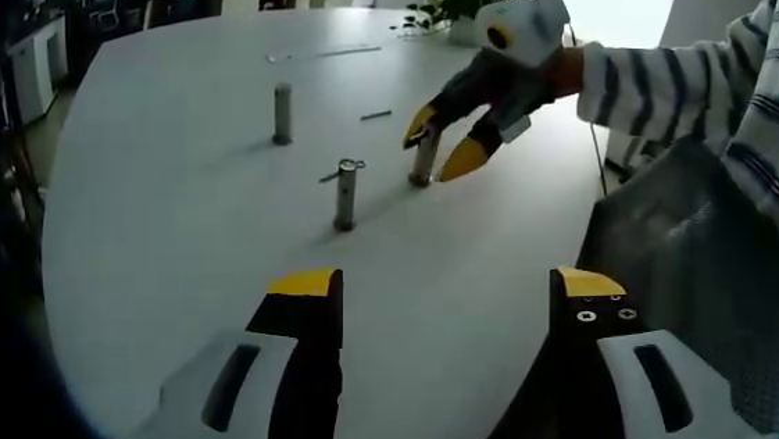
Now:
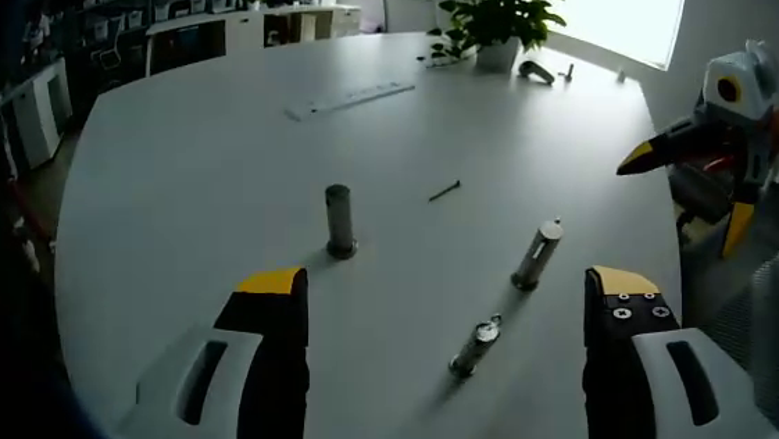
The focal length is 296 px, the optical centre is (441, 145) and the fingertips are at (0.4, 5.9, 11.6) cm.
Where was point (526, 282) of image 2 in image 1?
[419, 179]
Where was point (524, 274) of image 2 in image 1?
[416, 172]
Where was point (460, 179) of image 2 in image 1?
[392, 109]
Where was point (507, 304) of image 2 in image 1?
[398, 192]
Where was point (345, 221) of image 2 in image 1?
[285, 116]
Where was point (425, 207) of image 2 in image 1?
[356, 124]
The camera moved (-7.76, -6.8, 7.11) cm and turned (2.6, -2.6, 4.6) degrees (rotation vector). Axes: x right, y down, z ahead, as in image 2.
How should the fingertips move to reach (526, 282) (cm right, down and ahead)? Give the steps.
Match in image 1: (419, 179)
Lens distortion: too large to triangulate
Depth by eye: about 22.4 cm
Right of the camera: about 7.2 cm
Down from the camera: about 11.7 cm
Offset = (right, down, depth) - fingertips = (7.2, 11.7, 22.4) - (0.4, 5.9, 11.6) = (6.8, 5.8, 10.8) cm
Between the fingers? no
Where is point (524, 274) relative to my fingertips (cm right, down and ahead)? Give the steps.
Match in image 1: (416, 172)
Lens distortion: too large to triangulate
Depth by eye: about 22.2 cm
Right of the camera: about 6.8 cm
Down from the camera: about 10.7 cm
Offset = (right, down, depth) - fingertips = (6.8, 10.7, 22.2) - (0.4, 5.9, 11.6) = (6.4, 4.8, 10.6) cm
Between the fingers? no
